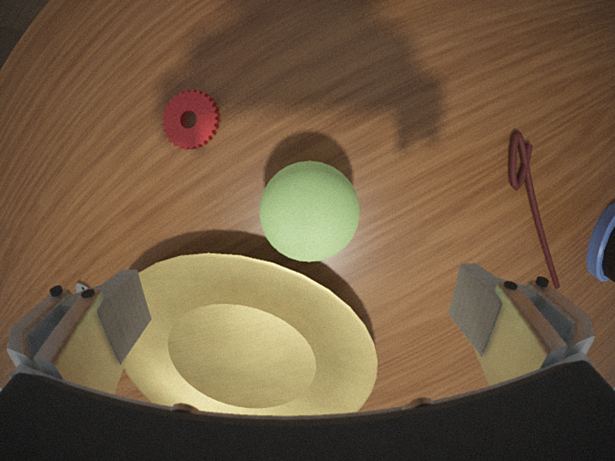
Tell me the distance from the camera to the gear near 202,123.
Approx. 0.164 m
Compute the depth of pixel 2,220 in camera coordinates.
Approx. 0.189 m
what depth is pixel 457,172 at
Approx. 0.184 m
How far does the camera sit from the plate near 248,340?
Approx. 0.225 m
What is the direct line distance between the ball near 309,211 and the gear near 202,123?
Approx. 0.093 m
